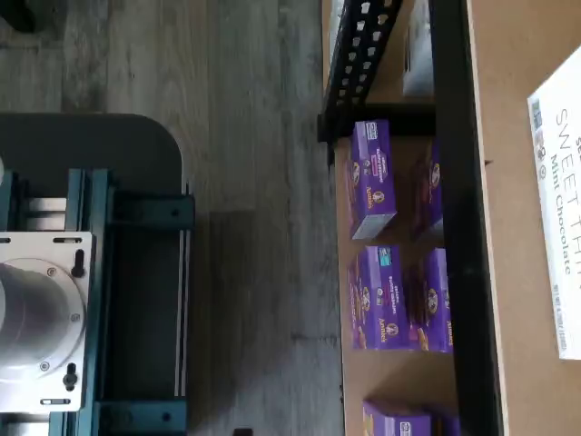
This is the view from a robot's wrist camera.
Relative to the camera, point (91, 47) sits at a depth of 1081 mm.
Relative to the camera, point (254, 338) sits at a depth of 977 mm.
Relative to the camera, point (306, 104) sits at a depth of 1070 mm.
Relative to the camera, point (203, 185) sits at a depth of 1029 mm.
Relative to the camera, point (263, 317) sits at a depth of 984 mm.
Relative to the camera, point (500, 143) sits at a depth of 292 mm.
